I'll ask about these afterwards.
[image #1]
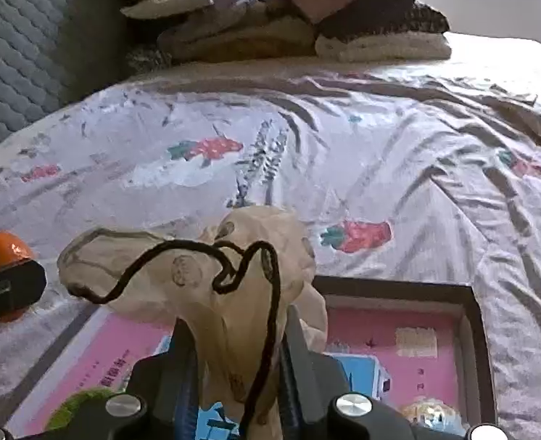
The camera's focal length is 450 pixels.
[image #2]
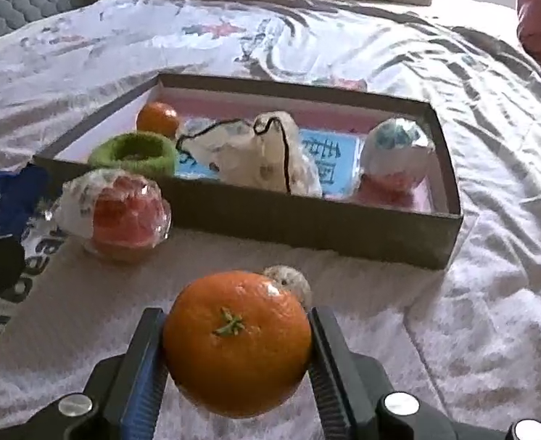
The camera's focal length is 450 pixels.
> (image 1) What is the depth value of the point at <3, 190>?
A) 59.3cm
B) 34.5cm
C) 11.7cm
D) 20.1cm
A
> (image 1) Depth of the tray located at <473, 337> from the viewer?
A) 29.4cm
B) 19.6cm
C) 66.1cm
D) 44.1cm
A
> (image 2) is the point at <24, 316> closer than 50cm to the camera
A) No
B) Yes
B
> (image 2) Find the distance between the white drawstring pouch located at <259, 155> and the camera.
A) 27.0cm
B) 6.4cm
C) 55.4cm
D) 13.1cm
A
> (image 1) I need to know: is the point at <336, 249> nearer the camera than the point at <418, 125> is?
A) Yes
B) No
A
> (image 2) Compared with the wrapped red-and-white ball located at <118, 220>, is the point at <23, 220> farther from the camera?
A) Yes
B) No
B
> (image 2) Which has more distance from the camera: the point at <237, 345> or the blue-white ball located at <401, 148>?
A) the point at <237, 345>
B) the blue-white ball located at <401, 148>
B
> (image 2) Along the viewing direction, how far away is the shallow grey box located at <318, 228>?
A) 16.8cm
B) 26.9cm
B
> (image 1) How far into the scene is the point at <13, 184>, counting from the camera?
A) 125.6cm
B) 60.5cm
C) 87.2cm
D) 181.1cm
B
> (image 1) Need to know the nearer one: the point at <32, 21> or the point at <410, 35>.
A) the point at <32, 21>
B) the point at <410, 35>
A
